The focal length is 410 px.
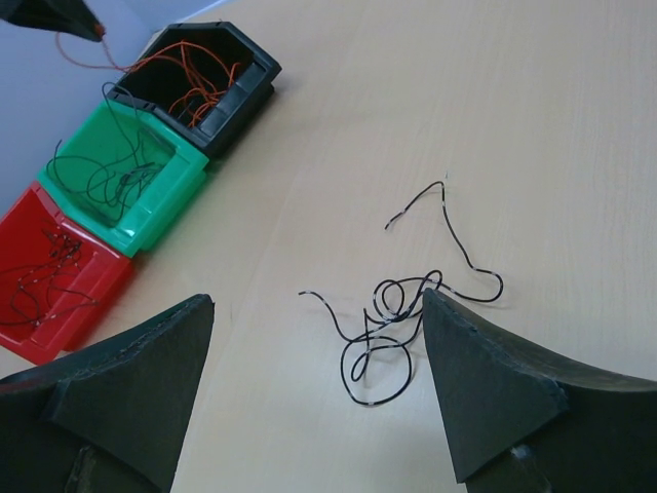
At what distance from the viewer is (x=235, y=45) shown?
1.362 feet

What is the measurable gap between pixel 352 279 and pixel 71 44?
74.6 centimetres

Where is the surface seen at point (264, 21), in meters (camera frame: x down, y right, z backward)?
(-0.317, -0.092, -0.559)

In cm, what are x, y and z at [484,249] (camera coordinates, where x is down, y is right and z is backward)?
(0.0, 9.2, -24.3)

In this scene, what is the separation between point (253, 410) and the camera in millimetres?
265

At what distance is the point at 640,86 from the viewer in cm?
24.5

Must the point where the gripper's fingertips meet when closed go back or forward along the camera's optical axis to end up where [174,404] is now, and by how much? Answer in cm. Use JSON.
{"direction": "back", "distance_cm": 3.7}

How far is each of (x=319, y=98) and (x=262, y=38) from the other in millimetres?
201

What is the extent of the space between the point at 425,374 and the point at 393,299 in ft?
0.17

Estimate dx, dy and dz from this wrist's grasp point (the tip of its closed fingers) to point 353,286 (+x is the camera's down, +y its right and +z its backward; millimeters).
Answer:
(6, 21, -125)

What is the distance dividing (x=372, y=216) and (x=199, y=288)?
0.533 ft

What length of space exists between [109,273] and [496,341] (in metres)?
0.37

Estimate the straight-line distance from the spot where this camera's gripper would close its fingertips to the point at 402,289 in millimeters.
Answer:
106

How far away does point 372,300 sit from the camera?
0.861 ft

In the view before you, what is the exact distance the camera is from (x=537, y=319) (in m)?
0.21

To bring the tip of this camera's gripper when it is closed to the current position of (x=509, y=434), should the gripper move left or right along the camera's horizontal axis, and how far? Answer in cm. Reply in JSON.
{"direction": "right", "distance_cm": 4.0}

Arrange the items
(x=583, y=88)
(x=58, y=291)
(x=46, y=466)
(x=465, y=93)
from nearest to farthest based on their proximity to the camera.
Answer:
1. (x=46, y=466)
2. (x=583, y=88)
3. (x=465, y=93)
4. (x=58, y=291)

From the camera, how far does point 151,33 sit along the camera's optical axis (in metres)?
0.83

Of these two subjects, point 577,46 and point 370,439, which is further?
point 577,46

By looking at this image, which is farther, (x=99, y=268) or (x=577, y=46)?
(x=99, y=268)

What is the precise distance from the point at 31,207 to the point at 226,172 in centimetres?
23.0

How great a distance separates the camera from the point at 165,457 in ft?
0.35

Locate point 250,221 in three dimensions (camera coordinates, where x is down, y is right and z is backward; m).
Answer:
(-0.025, -0.070, -0.359)

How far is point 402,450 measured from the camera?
8.28 inches

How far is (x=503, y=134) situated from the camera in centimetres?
27.6

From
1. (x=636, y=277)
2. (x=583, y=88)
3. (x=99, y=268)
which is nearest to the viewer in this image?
(x=636, y=277)
